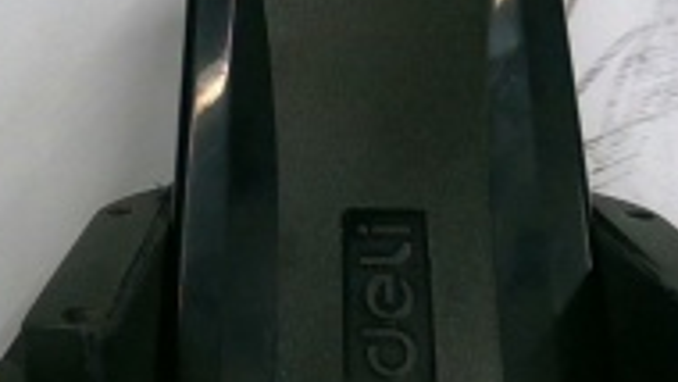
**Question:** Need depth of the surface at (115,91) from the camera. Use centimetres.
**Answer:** 13.4 centimetres.

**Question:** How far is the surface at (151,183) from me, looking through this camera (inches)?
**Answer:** It's roughly 5.0 inches from the lens.

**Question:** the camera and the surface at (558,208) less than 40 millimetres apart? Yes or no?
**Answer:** No.

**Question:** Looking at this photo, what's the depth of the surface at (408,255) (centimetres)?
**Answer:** The depth is 7.9 centimetres.

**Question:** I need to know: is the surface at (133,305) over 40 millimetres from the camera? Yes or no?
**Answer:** Yes.

